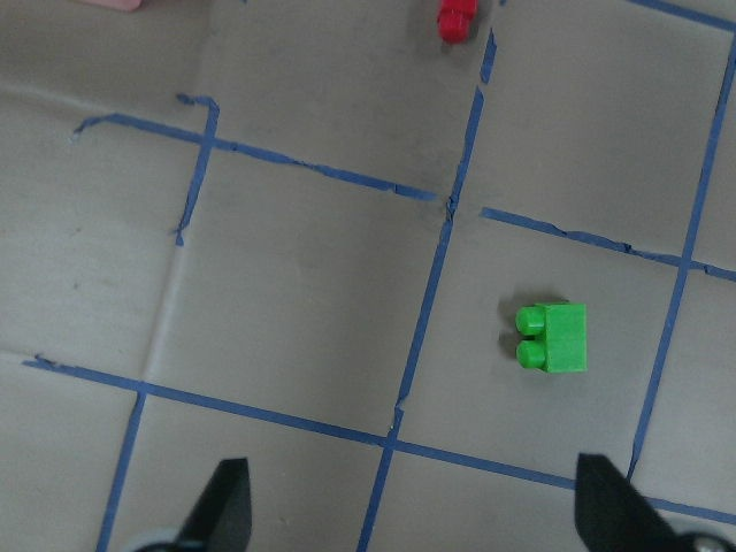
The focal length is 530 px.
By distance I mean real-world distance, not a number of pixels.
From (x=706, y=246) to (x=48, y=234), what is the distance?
0.634m

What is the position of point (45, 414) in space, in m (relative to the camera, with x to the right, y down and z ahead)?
(-0.304, 0.130, 0.499)

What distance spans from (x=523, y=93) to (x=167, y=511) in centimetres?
52.6

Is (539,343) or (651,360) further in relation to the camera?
(651,360)

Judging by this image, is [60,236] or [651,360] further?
[651,360]

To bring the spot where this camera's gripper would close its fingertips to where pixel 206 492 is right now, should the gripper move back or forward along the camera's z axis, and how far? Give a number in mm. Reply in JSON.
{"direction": "back", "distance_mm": 34}

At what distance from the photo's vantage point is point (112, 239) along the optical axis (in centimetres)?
49.6

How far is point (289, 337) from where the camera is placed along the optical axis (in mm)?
510

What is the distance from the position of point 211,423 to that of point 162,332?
9.8 cm

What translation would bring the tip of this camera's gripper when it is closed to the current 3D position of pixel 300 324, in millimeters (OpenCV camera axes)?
(-78, -11, 350)

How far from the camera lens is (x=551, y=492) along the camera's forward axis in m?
0.532

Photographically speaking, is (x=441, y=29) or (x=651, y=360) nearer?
(x=441, y=29)

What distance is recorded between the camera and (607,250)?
1.726 feet

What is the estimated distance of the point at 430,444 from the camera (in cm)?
52.2

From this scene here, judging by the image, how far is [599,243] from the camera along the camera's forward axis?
52.5 cm

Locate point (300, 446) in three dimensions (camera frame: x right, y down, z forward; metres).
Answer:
(-0.067, 0.164, 0.515)

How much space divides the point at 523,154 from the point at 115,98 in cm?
38.7

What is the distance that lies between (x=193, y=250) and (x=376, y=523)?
317 mm

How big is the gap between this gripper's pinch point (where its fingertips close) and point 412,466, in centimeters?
38.5

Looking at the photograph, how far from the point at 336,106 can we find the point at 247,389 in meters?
0.281

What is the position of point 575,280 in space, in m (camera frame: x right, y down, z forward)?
(0.201, 0.004, 0.525)

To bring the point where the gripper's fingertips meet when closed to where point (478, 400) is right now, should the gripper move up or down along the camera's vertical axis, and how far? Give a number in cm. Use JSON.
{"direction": "down", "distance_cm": 6.4}

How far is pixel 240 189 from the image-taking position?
0.502m

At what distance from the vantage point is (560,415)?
0.529m

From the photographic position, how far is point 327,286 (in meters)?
0.511
